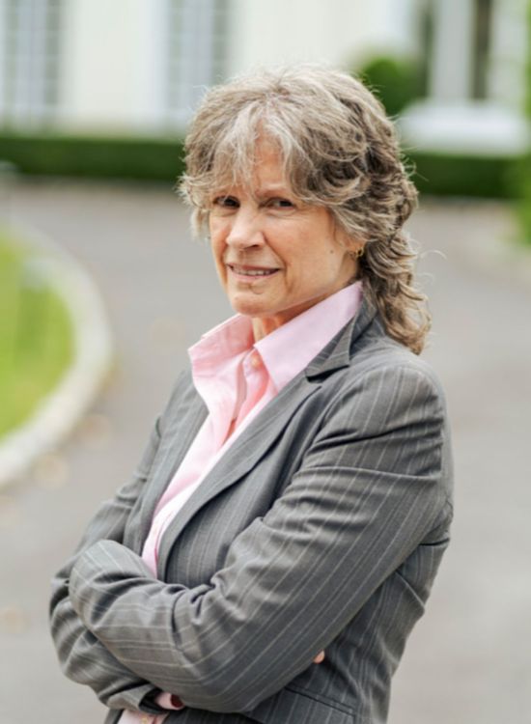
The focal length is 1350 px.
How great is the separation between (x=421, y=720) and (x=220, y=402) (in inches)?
114

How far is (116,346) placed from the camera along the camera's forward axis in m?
10.7

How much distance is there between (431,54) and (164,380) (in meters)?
13.5

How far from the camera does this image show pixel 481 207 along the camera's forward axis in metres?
19.2

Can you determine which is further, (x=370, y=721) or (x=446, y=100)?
(x=446, y=100)

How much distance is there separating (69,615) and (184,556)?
316mm

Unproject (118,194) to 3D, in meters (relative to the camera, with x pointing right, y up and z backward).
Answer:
(-2.21, 2.51, -20.27)

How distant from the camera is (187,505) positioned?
7.46 ft

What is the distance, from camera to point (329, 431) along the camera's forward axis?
2.17m

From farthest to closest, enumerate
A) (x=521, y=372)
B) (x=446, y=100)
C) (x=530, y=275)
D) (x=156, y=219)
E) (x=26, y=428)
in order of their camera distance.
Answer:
(x=446, y=100) > (x=156, y=219) > (x=530, y=275) > (x=521, y=372) > (x=26, y=428)

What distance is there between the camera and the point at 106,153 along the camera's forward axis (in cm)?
2078

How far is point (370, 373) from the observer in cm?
220

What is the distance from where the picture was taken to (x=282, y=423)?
2.25 metres

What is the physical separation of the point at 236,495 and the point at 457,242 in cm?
1420

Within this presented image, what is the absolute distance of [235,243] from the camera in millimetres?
2295

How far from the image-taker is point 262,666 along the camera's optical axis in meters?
2.11

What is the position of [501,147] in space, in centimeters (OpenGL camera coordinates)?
(355, 323, -2031)

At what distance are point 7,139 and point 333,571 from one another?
19.9 m

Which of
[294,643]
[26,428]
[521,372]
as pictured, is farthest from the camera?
[521,372]

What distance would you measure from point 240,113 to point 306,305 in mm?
354

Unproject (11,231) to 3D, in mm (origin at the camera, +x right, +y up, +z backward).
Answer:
(-3024, 1555, -16047)

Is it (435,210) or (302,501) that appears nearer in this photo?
(302,501)

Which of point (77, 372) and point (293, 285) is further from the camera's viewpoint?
point (77, 372)
